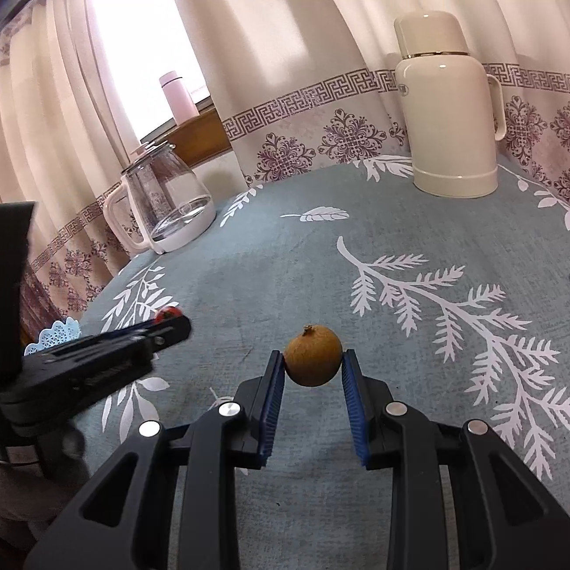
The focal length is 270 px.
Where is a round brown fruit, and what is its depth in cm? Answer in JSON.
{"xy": [313, 355], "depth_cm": 11.3}
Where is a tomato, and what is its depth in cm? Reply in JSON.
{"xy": [169, 312], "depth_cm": 18.1}
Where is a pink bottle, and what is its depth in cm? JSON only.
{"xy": [178, 99], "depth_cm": 49.2}
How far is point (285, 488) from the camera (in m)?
0.120
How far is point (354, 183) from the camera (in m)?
0.395
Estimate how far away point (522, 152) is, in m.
0.379
